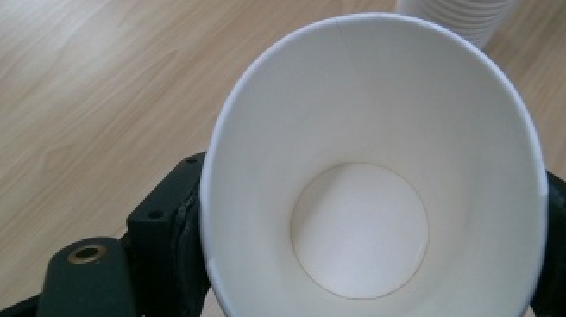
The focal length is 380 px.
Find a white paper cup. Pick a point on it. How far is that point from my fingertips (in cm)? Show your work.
Where the fingertips would meet: pixel (347, 175), depth ~ 11.2 cm
White paper cup: pixel (373, 190), depth ~ 13.0 cm
Forward = object depth - fingertip depth = 13.0 - 11.2 = 1.8 cm
Right of the fingertips ~ 1.1 cm
Down from the fingertips ~ 0.5 cm
Distance = sqrt(forward**2 + right**2 + down**2) = sqrt(1.8**2 + 1.1**2 + 0.5**2) = 2.2 cm
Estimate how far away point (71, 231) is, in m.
0.205
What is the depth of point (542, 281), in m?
0.075
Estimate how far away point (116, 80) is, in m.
0.247
